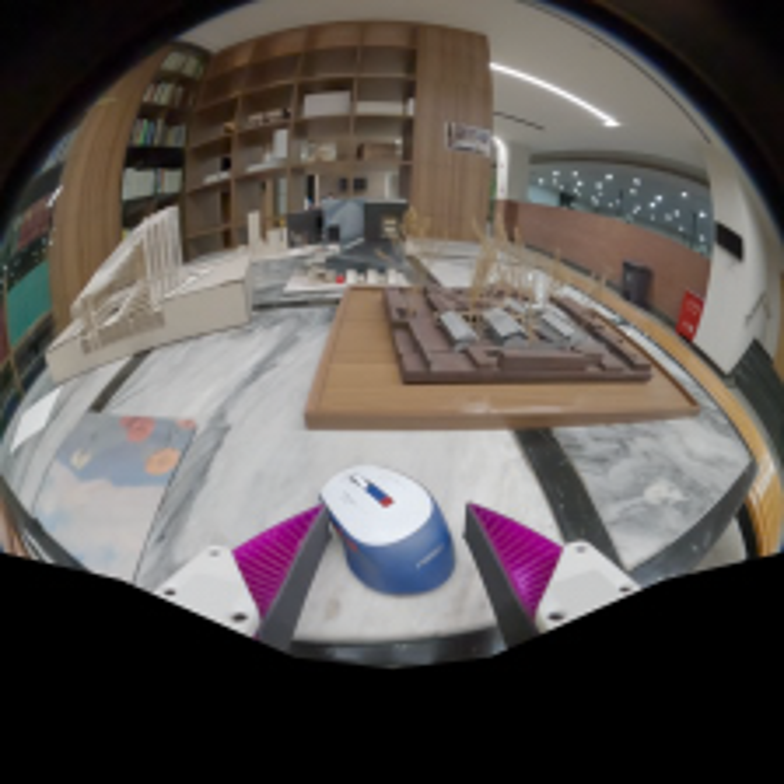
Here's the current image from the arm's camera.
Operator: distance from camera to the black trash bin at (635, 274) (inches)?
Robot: 121.7
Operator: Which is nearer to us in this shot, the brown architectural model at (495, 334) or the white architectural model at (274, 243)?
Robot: brown architectural model
